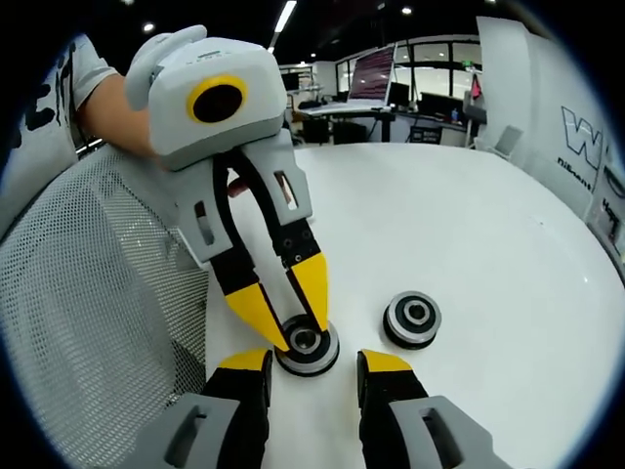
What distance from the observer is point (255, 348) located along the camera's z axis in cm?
13.8

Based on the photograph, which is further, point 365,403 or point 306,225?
point 306,225

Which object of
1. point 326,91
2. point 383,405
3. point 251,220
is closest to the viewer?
point 383,405

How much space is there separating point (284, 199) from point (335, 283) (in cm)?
9.3

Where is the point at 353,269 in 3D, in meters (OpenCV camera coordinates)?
(0.036, 0.018, 0.191)

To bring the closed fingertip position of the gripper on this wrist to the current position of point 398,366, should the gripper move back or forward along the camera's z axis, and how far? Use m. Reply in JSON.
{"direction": "back", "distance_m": 0.044}

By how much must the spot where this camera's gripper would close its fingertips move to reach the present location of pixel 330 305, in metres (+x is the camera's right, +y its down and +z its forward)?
(0.009, -0.017, 0.038)

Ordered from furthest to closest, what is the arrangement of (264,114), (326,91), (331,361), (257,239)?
(326,91), (257,239), (331,361), (264,114)

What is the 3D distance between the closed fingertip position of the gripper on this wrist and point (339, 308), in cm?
4.2

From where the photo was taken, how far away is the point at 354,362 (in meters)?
0.125

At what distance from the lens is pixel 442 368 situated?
0.110m

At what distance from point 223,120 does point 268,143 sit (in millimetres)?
40

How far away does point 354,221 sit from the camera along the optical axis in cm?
24.9

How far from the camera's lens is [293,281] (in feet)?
0.404

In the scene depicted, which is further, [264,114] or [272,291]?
[272,291]

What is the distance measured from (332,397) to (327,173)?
14.07 inches

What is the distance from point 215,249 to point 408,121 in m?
2.133

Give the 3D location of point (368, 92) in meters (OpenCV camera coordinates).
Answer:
(0.190, -0.552, 0.552)

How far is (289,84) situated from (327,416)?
3721 mm

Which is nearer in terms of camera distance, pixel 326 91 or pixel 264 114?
pixel 264 114

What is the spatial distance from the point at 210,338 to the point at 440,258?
23.4cm

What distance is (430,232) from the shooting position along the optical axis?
22.6cm

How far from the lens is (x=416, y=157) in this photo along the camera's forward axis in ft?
1.507

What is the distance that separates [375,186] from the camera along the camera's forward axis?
12.71 inches

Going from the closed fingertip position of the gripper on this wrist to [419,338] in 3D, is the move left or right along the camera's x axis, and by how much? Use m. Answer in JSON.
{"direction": "right", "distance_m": 0.066}

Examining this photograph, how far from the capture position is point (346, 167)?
1.302 feet

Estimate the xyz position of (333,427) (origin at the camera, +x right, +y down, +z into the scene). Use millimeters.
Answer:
(12, 109, 92)
